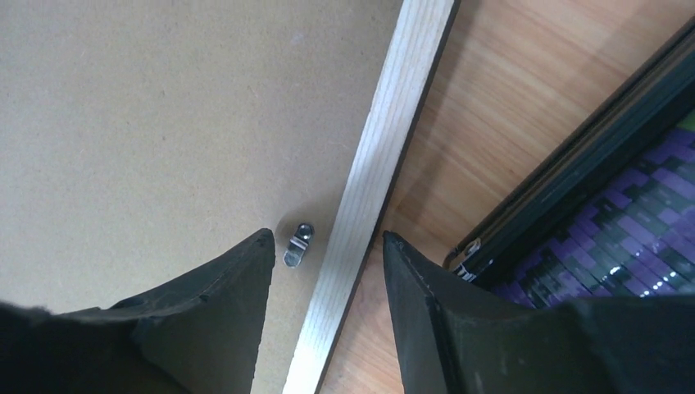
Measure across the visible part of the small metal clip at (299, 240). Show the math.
Physical size ≈ 2.2 cm
Endpoints: (287, 266), (308, 224)
Size in pixels = √((308 - 287)² + (266 - 224)²) = 47 px
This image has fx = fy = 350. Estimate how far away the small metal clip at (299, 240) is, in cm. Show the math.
Depth = focal length · physical size / size in pixels = 350 · 2.2 / 47 = 16.4 cm
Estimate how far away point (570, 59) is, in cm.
11.5
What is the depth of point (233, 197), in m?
0.17
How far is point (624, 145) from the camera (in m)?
0.09
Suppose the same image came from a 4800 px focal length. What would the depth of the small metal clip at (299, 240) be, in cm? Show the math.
Depth = focal length · physical size / size in pixels = 4800 · 2.2 / 47 = 224.7 cm
